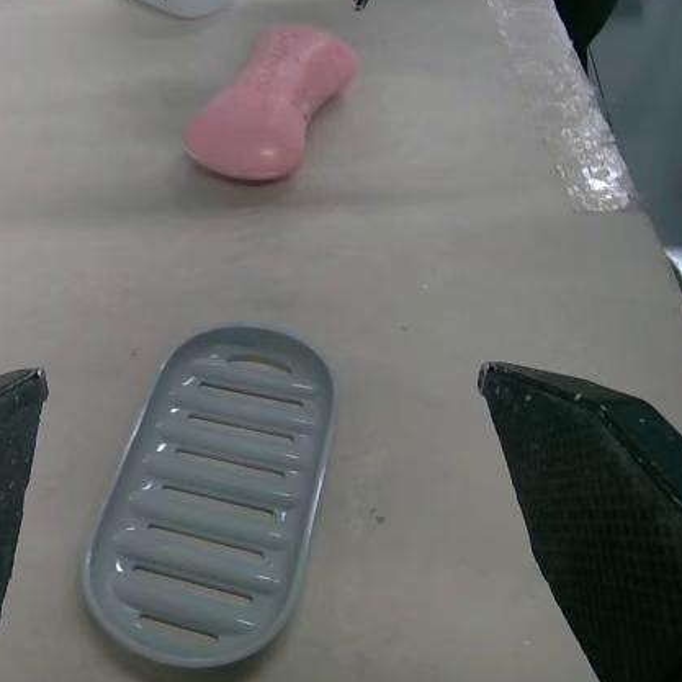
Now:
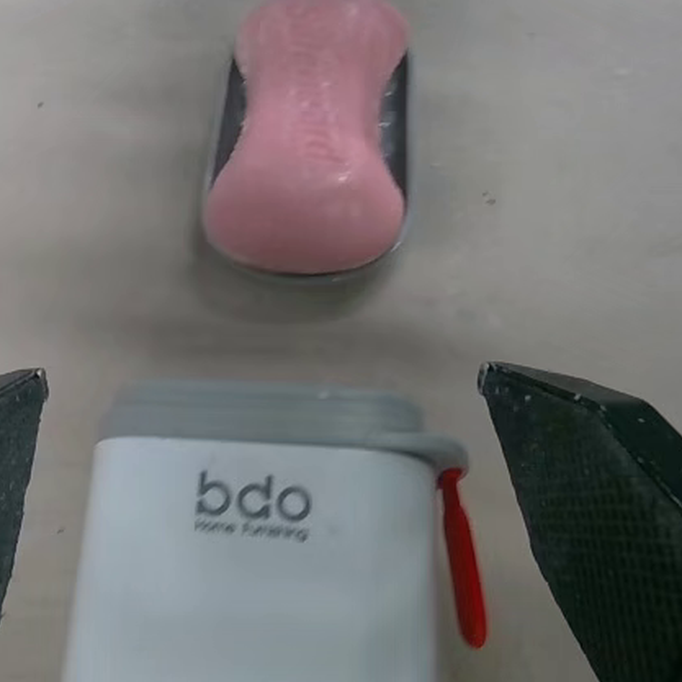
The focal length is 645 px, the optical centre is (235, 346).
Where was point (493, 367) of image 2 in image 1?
on the gripper
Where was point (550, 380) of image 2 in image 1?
on the gripper
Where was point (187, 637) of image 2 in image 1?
out of view
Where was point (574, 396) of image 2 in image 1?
on the gripper
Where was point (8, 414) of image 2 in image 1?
on the gripper
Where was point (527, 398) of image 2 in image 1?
on the gripper
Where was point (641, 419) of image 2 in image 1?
on the gripper
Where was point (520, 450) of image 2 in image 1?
on the gripper
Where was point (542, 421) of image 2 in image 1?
on the gripper
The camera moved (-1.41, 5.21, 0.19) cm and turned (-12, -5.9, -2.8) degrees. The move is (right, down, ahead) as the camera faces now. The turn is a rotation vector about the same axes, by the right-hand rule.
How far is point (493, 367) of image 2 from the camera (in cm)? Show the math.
In image 1: it moves with the camera, so can't triangulate
Depth by eye ≈ 10.1 cm
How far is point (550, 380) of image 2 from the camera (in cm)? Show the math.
In image 1: it moves with the camera, so can't triangulate
Depth by eye ≈ 8.7 cm
